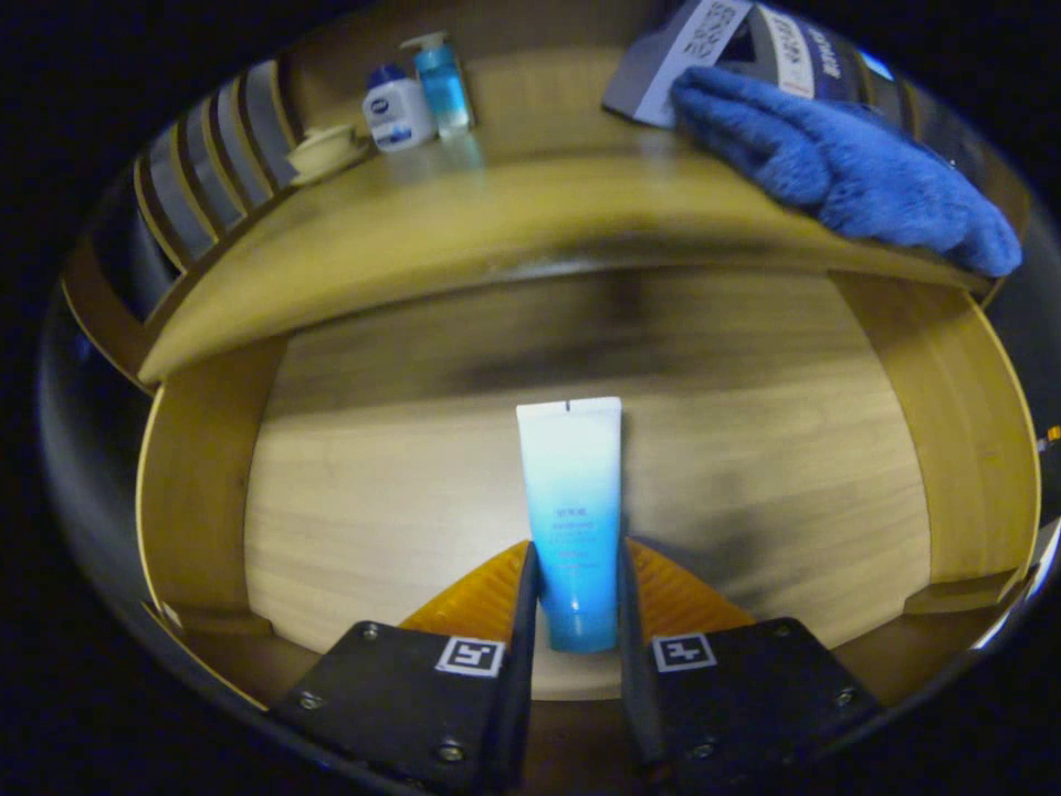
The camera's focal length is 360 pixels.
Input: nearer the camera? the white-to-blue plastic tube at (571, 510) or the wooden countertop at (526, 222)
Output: wooden countertop
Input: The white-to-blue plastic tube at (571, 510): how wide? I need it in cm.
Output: 3.4
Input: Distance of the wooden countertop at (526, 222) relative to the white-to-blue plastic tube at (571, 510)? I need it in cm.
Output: 11.7
